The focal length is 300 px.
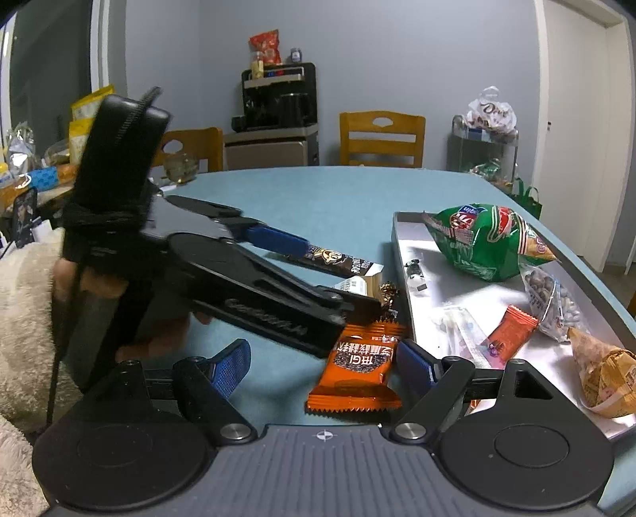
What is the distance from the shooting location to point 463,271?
28.7 cm

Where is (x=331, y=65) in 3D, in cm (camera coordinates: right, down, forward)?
(3.3, -111.0, 129.5)

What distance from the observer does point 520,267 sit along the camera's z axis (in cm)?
22.5

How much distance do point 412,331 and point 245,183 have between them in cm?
59.6

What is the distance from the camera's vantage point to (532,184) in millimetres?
1421

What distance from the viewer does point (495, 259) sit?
0.248 m

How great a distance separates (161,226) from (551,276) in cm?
28.9

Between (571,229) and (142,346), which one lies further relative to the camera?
(571,229)

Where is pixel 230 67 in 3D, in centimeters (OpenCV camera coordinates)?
(-55.1, -120.0, 134.7)

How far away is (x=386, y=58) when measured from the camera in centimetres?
122.8

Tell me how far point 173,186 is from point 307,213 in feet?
1.641

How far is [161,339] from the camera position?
0.159 meters

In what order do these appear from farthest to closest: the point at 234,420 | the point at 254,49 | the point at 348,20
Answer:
the point at 254,49, the point at 348,20, the point at 234,420

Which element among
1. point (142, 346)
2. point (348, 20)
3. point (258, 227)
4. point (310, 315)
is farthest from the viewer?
point (348, 20)

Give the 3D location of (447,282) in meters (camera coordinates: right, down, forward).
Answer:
(0.120, 0.008, 0.273)

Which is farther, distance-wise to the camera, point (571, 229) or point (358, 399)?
point (571, 229)

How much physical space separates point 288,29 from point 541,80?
4.816ft

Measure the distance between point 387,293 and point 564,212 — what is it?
2165mm

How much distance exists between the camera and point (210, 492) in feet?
0.123

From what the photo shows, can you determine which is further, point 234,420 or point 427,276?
point 427,276

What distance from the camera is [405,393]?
6.61 inches

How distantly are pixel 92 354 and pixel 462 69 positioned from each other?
1.777m

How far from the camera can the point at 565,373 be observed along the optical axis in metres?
0.159
